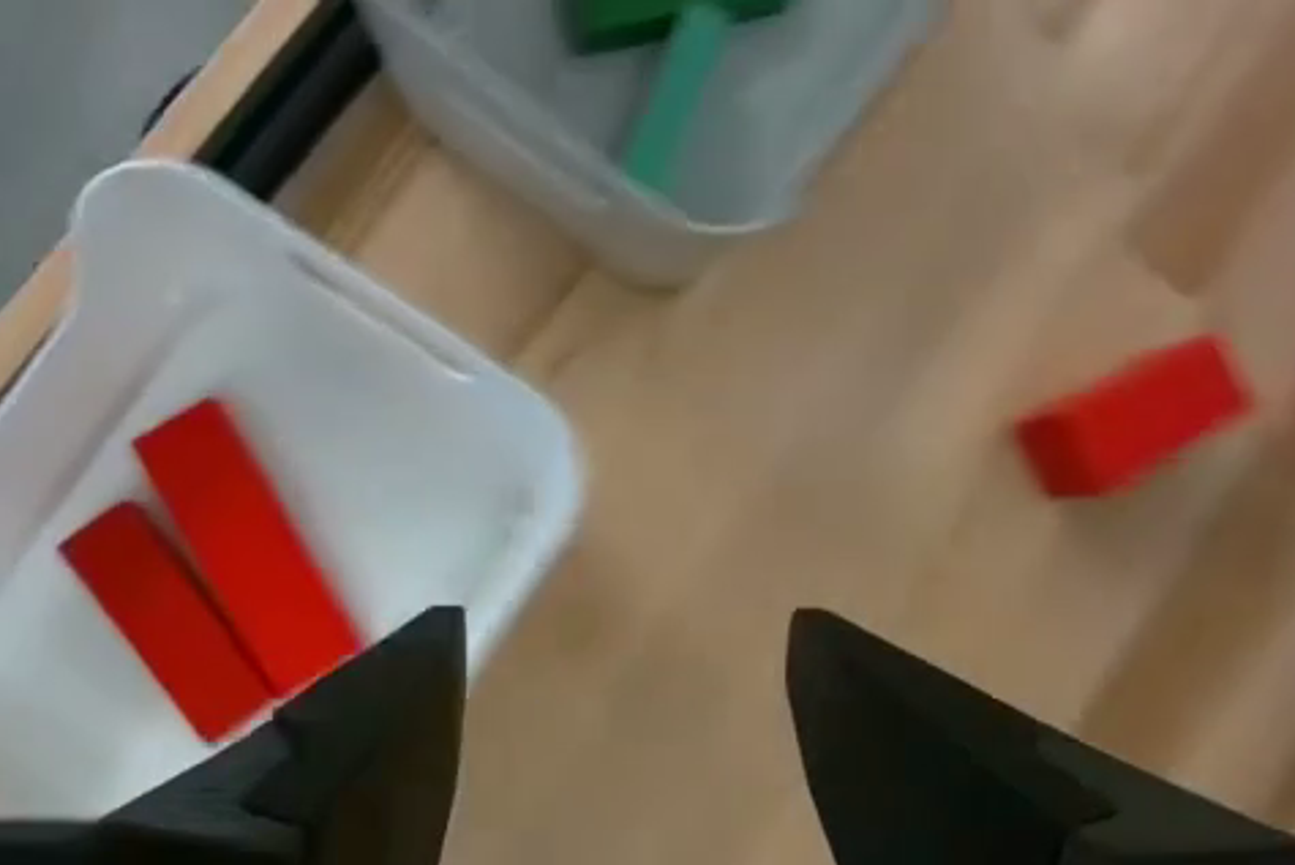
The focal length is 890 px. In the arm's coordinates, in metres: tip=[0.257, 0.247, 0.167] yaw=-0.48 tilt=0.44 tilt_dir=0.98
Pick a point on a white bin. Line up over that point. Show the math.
White bin: at (314, 519)
Going straight down, the gripper lands at: (567, 609)
Gap right in the image ≈ -0.079 m
Gap up in the image ≈ 0.029 m
Image right, in the arm's axes = (cos(yaw), sin(yaw)) = (cos(-0.48), sin(-0.48)) = (0.887, -0.462)
Image up, in the arm's axes = (-sin(yaw), cos(yaw)) = (0.462, 0.887)
Move = gap right * image right + gap up * image up = -0.079 * (0.887, -0.462) + 0.029 * (0.462, 0.887) = (-0.057, 0.062) m
Target = tip + move = (0.257, 0.247) + (-0.057, 0.062) = (0.200, 0.309) m
Distance to move = sqrt((-0.057)^2 + 0.062^2) = 0.084 m
Lined up before moving (within 0.02 m)? 0.084 >= 0.02, so no
